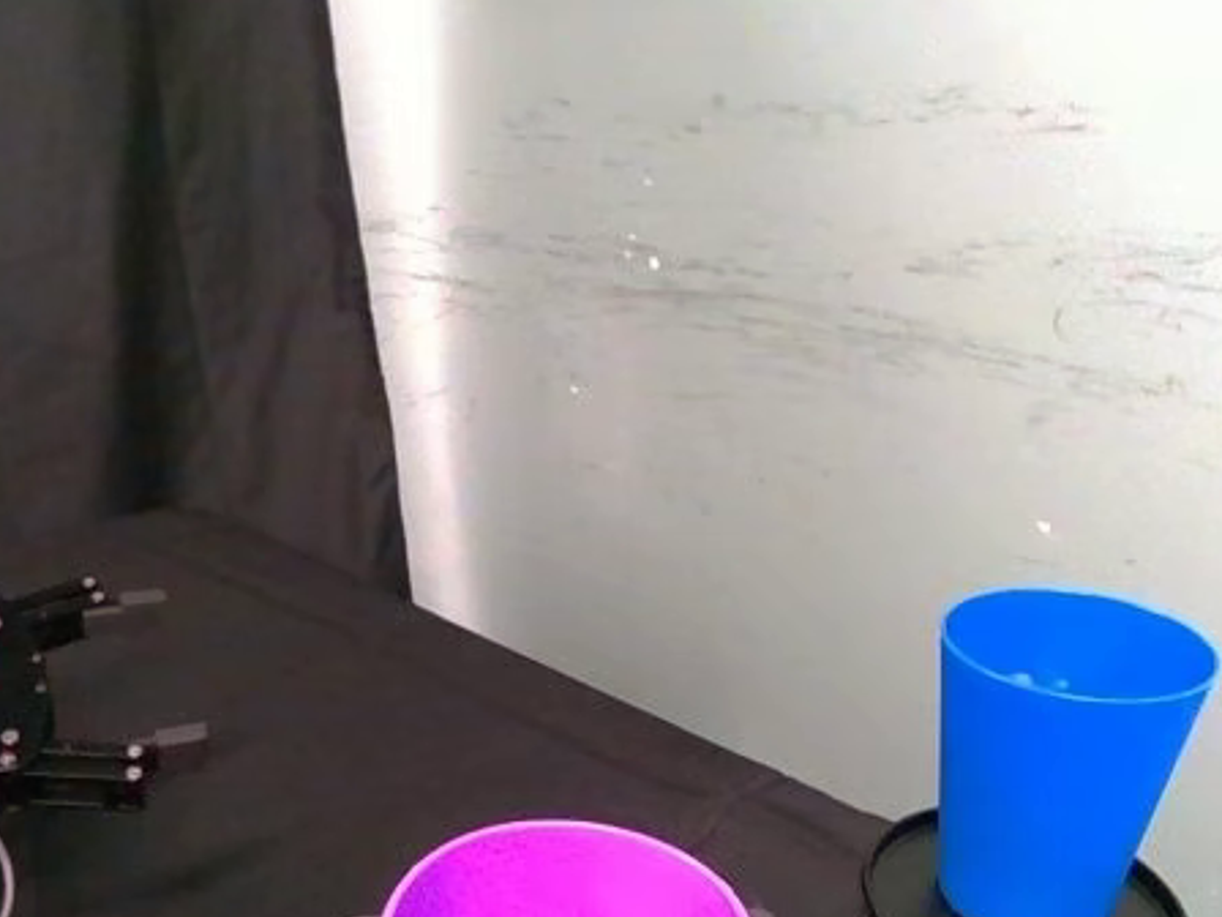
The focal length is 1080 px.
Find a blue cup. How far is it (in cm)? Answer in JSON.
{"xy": [1067, 795], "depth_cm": 25.7}
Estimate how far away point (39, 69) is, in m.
0.757
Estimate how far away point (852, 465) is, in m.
0.770
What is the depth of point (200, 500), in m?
0.975
